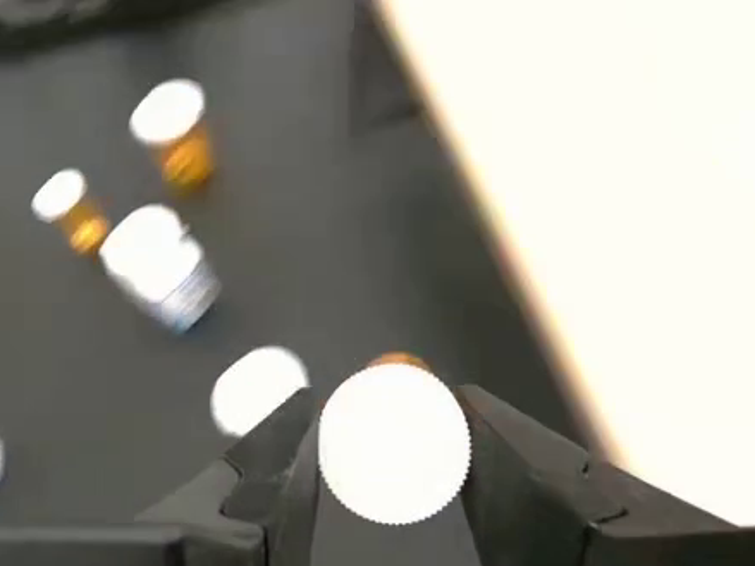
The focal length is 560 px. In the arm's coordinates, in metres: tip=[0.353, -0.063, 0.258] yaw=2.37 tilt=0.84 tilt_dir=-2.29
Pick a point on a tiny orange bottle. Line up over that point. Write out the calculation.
Tiny orange bottle: at (392, 442)
Spot straight below the gripper: (383, 406)
Gap right in the picture ≈ 0.001 m
Gap up in the picture ≈ -0.011 m
Picture right, in the arm's axes = (cos(yaw), sin(yaw)) = (cos(2.37), sin(2.37)) = (-0.717, 0.697)
Picture up, in the arm's axes = (-sin(yaw), cos(yaw)) = (-0.697, -0.717)
Move = gap right × picture right + gap up × picture up = 0.001 × (-0.717, 0.697) + (-0.011) × (-0.697, -0.717) = (0.007, 0.009) m
Target = tip + move = (0.353, -0.063) + (0.007, 0.009) = (0.360, -0.054) m
Distance to move = √(0.007² + 0.009²) = 0.011 m
Lined up before the move (within 0.02 m)? 0.011 < 0.02, so yes
